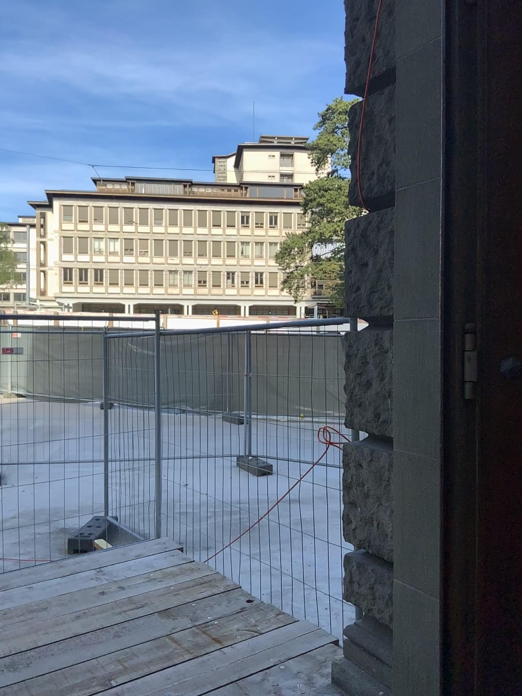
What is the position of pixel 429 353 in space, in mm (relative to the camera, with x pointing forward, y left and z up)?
(2119, -619, -48)

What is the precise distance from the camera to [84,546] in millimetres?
4785

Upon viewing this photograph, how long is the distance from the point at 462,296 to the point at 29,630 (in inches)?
113

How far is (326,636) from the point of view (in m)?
3.16

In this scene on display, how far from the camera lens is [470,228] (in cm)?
177

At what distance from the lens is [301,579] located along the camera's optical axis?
174 inches

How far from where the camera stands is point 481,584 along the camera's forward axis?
5.64 ft

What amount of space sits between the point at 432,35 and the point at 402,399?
1300 mm

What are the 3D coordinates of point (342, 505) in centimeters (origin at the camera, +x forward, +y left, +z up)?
(265, -38, -75)

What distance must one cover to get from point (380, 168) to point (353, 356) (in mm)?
806

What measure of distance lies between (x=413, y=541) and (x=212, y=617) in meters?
1.61

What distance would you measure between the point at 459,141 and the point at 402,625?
1.76 meters

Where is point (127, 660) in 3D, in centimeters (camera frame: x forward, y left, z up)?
(285, 65, -157)

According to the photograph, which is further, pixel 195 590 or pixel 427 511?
pixel 195 590

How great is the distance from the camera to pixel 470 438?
1808 millimetres

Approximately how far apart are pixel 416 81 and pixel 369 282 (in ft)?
2.57

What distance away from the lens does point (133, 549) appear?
14.6 ft

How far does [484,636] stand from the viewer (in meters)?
1.72

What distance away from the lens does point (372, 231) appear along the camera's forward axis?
2402 millimetres
